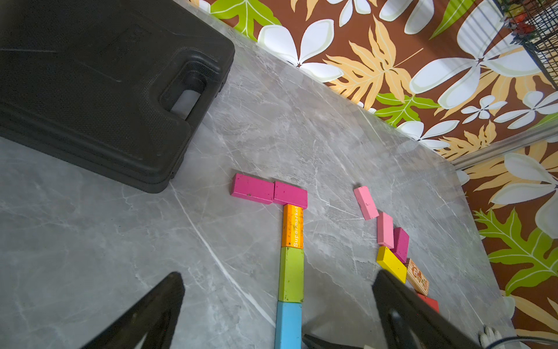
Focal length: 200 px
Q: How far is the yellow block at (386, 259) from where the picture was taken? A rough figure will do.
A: 14 in.
